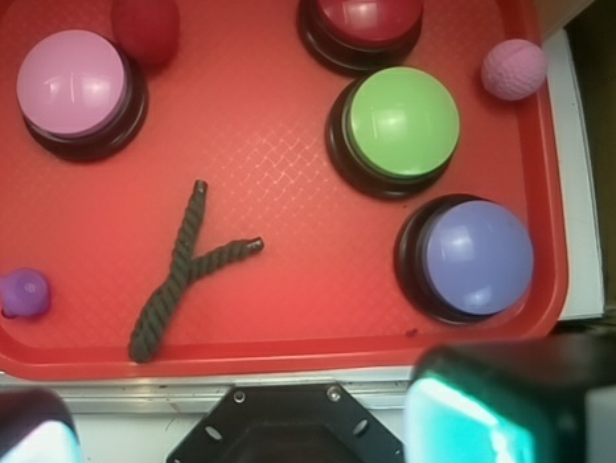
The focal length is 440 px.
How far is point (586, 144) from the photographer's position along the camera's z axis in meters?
0.32

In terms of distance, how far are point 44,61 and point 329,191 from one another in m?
0.20

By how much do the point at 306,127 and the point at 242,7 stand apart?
9.7 cm

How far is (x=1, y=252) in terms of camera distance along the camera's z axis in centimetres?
26.4

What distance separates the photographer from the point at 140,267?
0.908ft

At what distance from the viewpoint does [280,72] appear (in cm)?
30.5

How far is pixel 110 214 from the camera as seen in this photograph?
0.914 ft

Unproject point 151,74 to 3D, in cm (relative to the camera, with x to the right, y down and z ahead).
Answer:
(-10.6, -10.8, 29.1)

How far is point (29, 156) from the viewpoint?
274 millimetres

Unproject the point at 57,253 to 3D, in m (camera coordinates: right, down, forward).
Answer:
(-0.166, 0.013, 0.270)

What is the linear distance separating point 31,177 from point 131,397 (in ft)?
0.53

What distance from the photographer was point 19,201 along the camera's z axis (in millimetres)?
270

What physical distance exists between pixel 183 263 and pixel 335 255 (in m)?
0.10

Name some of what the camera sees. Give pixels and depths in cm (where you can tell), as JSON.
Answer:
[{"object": "red tray", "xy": [243, 109], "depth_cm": 29.9}, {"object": "dark green twisted rope", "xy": [179, 279]}, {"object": "green button", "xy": [401, 122], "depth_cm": 27.0}]

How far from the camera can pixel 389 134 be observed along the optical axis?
0.27 m
